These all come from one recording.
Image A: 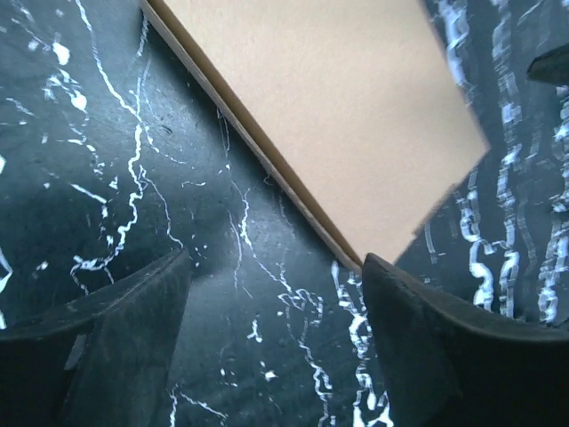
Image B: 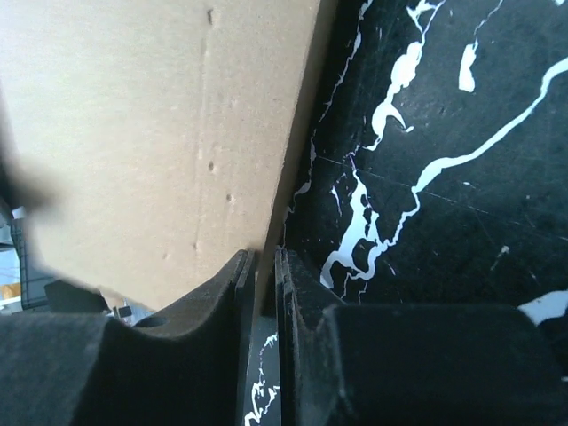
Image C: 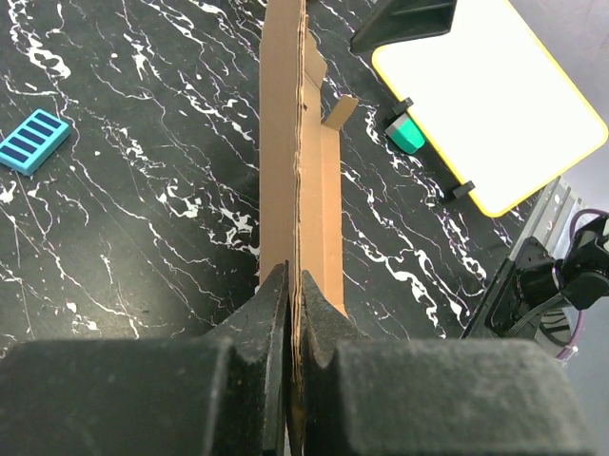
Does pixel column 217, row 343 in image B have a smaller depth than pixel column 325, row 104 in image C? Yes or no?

Yes

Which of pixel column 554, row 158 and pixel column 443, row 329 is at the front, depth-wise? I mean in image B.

pixel column 443, row 329

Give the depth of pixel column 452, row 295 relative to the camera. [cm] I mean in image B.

9.9

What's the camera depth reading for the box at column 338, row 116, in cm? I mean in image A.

19.2

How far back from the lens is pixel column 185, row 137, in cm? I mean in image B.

15.9

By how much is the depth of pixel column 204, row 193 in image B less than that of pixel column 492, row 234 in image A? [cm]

14.9

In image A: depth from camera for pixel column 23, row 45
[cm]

15.5

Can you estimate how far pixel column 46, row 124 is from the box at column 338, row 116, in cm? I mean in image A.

14.6

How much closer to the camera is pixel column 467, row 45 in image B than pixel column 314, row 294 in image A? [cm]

15.4

